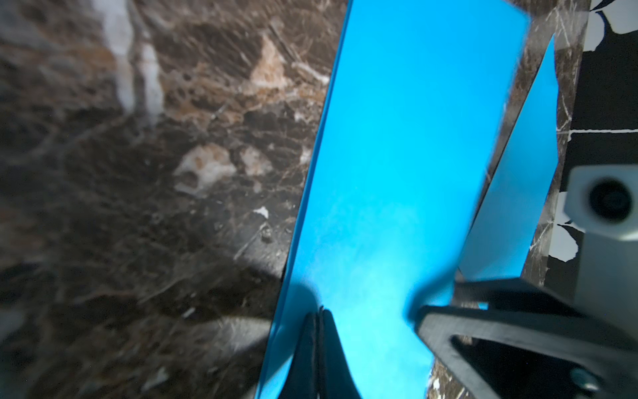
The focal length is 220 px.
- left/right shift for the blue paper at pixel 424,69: 5 centimetres to the right
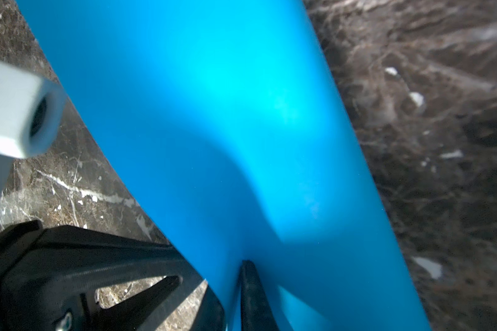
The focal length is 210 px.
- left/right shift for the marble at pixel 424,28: 6 centimetres to the right
